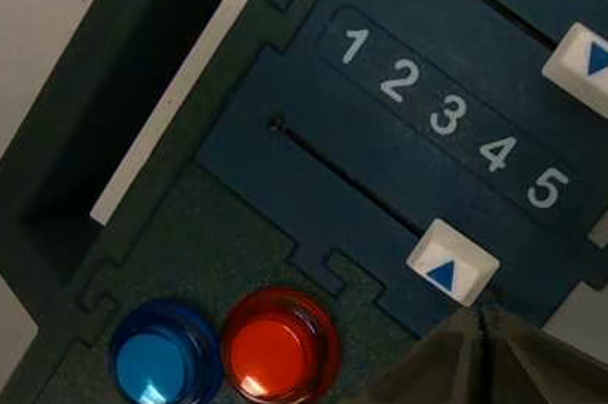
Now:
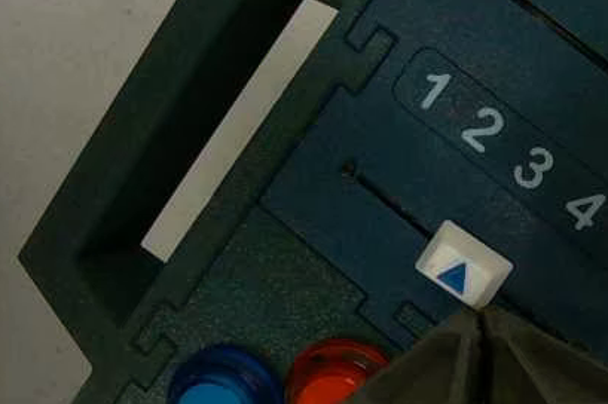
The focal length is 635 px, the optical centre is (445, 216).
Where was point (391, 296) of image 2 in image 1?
[320, 243]
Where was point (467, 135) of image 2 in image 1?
[385, 87]
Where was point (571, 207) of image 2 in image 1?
[484, 150]
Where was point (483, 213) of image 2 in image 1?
[404, 160]
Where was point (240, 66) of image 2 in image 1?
[177, 35]
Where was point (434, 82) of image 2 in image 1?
[354, 38]
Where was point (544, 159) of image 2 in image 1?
[458, 106]
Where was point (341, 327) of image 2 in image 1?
[274, 276]
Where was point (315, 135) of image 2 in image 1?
[245, 93]
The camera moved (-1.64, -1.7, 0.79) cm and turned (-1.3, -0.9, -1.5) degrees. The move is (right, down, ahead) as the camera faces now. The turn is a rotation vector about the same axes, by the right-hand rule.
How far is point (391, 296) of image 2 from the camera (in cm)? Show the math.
In image 1: (320, 243)
Lens distortion: small
With the camera's turn undone = (320, 243) rotated by (1.3, 0.9, 1.5) degrees = (330, 225)
Shift in y = 225 − 296 = -71 px
Pixels from centre = 225 − 216 = 9 px
Depth = (focal length × move down − pixels from centre × move ahead) / shift = (635 × (-1.7) − 9 × 0.79) / (-71) = (-1079.5 − 7.11) / (-71) = -1086.61 / (-71) = 15.3 cm
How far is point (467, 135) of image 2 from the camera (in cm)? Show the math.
In image 1: (385, 87)
Lens distortion: small
With the camera's turn undone = (385, 87) rotated by (1.3, 0.9, 1.5) degrees = (398, 71)
Shift in x = 398 − 467 = -69 px
Pixels from centre = 398 − 445 = -47 px
Depth = (focal length × move right − pixels from centre × move ahead) / shift = (635 × (-1.64) − (-47) × 0.79) / (-69) = (-1041.4 − (-37.13)) / (-69) = -1004.27 / (-69) = 14.6 cm
